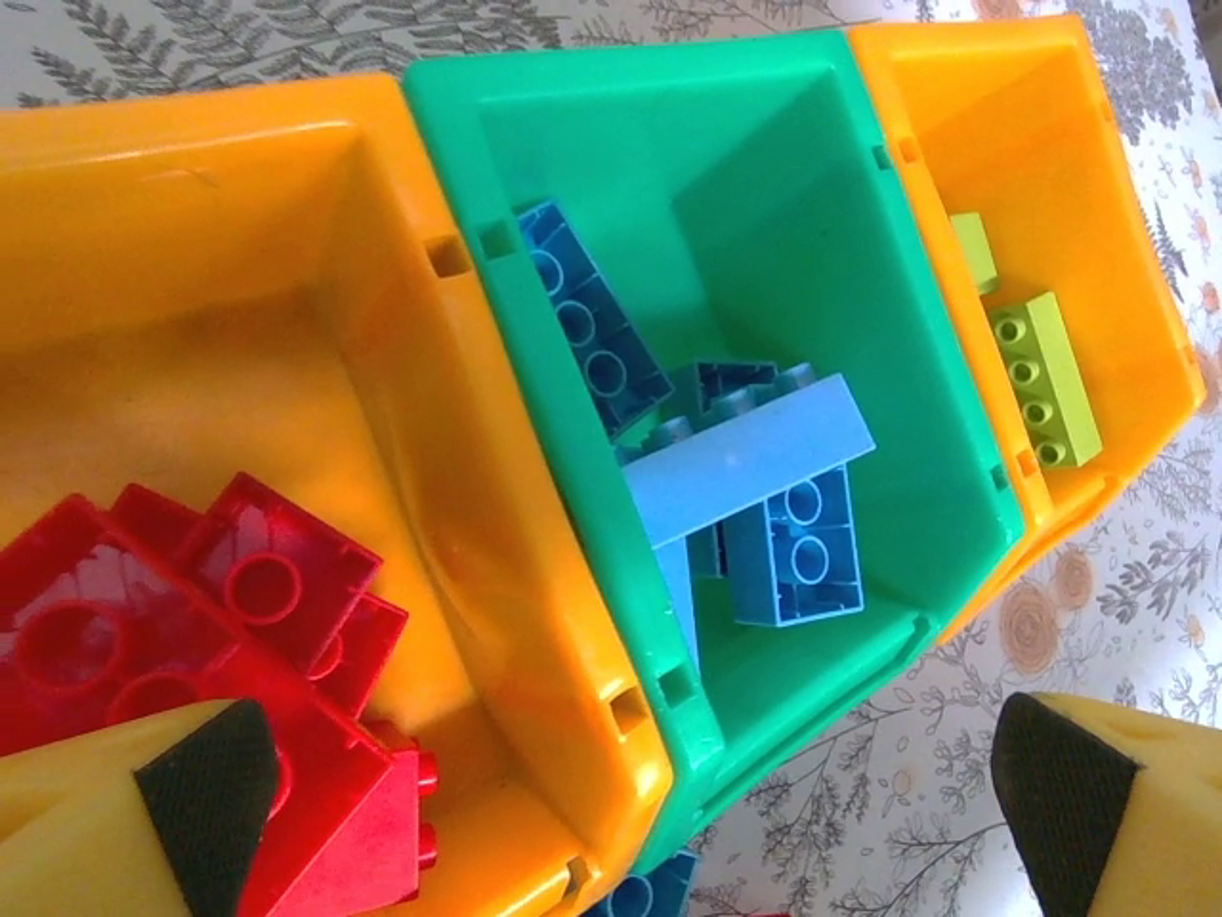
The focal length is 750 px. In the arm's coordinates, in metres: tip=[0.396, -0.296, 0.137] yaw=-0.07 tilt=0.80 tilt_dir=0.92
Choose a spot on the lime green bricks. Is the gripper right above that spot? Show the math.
Lime green bricks: at (1047, 373)
Where the gripper would land: (413, 667)
Error right in the image ≈ 0.211 m
Error up in the image ≈ 0.093 m
Image right, in the arm's axes = (cos(yaw), sin(yaw)) = (cos(-0.07), sin(-0.07)) = (0.998, -0.070)
Image up, in the arm's axes = (-sin(yaw), cos(yaw)) = (0.070, 0.998)
Move = error right × image right + error up × image up = 0.211 × (0.998, -0.070) + 0.093 × (0.070, 0.998) = (0.217, 0.078) m
Target = tip + move = (0.396, -0.296) + (0.217, 0.078) = (0.613, -0.218) m
Length of the move = √(0.217² + 0.078²) = 0.231 m
Lined up (within 0.02 m)? 0.231 ≥ 0.02, so no
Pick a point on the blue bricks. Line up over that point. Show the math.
Blue bricks: at (802, 545)
Where the gripper would land: (413, 667)
Error right in the image ≈ 0.096 m
Error up in the image ≈ 0.030 m
Image right, in the arm's axes = (cos(yaw), sin(yaw)) = (cos(-0.07), sin(-0.07)) = (0.998, -0.070)
Image up, in the arm's axes = (-sin(yaw), cos(yaw)) = (0.070, 0.998)
Move = error right × image right + error up × image up = 0.096 × (0.998, -0.070) + 0.030 × (0.070, 0.998) = (0.098, 0.023) m
Target = tip + move = (0.396, -0.296) + (0.098, 0.023) = (0.494, -0.273) m
Length of the move = √(0.098² + 0.023²) = 0.101 m
Already lined up (within 0.02 m)? 0.101 ≥ 0.02, so no
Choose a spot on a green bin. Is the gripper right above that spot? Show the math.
Green bin: at (764, 211)
Where the gripper would land: (413, 667)
Error right in the image ≈ 0.088 m
Error up in the image ≈ 0.128 m
Image right, in the arm's axes = (cos(yaw), sin(yaw)) = (cos(-0.07), sin(-0.07)) = (0.998, -0.070)
Image up, in the arm's axes = (-sin(yaw), cos(yaw)) = (0.070, 0.998)
Move = error right × image right + error up × image up = 0.088 × (0.998, -0.070) + 0.128 × (0.070, 0.998) = (0.097, 0.122) m
Target = tip + move = (0.396, -0.296) + (0.097, 0.122) = (0.493, -0.174) m
Length of the move = √(0.097² + 0.122²) = 0.156 m
Lined up (within 0.02 m)? 0.156 ≥ 0.02, so no
